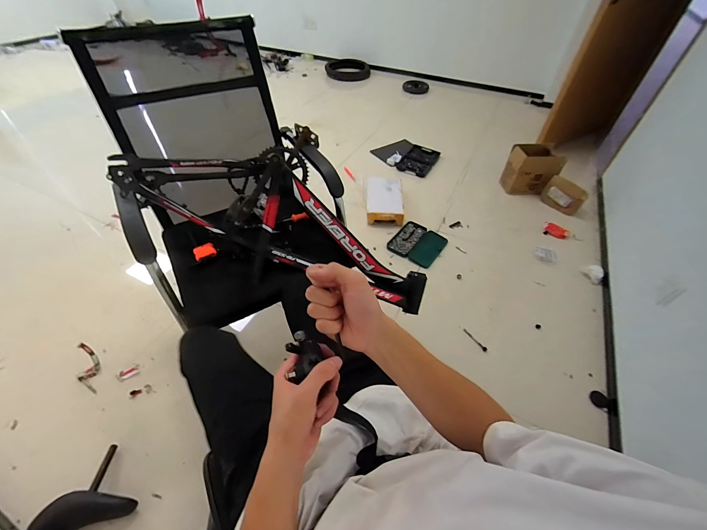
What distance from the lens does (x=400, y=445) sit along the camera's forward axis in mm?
434

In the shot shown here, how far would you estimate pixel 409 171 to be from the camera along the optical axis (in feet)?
6.475

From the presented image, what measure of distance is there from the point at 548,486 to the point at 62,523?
45.49 inches

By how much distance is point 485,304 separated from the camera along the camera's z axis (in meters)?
1.359

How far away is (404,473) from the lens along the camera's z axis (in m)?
0.362

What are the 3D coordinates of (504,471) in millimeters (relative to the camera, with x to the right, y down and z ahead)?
(138, 189, 283)

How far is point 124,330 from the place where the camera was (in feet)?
3.956

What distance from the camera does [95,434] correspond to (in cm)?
96.3

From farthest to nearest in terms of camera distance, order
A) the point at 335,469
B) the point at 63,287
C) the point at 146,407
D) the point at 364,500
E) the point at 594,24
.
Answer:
the point at 594,24
the point at 63,287
the point at 146,407
the point at 335,469
the point at 364,500

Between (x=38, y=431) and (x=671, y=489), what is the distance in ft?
4.896

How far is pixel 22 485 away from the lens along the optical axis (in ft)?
2.874

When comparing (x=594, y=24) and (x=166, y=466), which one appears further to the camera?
(x=594, y=24)

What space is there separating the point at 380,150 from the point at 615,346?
1.687m

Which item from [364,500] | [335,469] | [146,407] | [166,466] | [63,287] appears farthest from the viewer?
[63,287]

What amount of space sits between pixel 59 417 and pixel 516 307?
5.696ft

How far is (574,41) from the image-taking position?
1.886 m

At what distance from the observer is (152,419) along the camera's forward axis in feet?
3.254

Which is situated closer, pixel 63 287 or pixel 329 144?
pixel 63 287

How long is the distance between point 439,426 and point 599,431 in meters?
1.048

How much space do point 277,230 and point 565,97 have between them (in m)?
1.875

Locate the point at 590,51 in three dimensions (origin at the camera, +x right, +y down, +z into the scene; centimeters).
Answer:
(123.5, -111.4, 161.3)

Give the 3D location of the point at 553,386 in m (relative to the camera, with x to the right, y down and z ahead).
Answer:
(0.740, 0.451, 1.146)

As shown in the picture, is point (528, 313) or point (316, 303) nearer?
point (316, 303)
